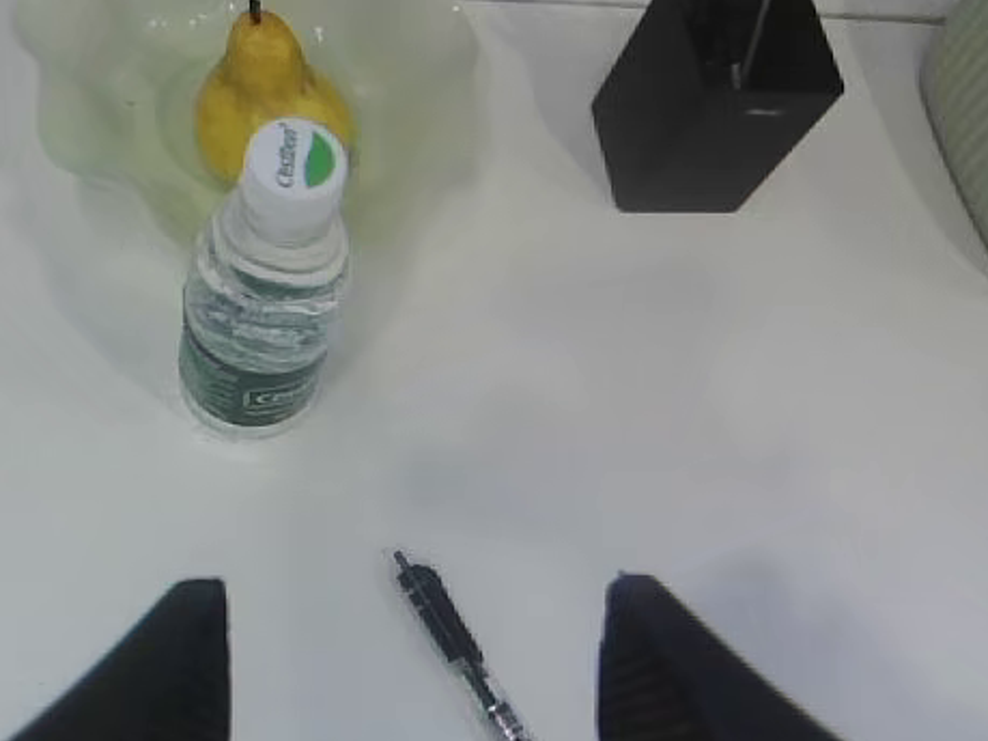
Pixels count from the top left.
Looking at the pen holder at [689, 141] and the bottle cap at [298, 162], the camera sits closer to the bottle cap.
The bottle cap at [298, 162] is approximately 3.0 centimetres in width.
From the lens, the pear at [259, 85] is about 46.4 centimetres away.
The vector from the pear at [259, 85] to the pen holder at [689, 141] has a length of 21.0 centimetres.
